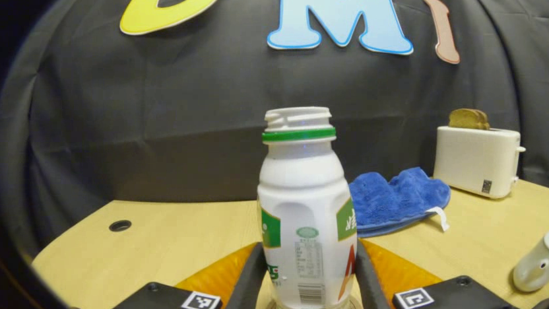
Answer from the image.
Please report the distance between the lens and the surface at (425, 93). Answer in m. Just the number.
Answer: 0.439
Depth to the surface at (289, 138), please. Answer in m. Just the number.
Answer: 0.094
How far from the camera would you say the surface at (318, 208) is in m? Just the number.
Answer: 0.091
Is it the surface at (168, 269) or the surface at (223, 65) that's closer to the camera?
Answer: surface at (168, 269)
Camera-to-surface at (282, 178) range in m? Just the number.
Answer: 0.096
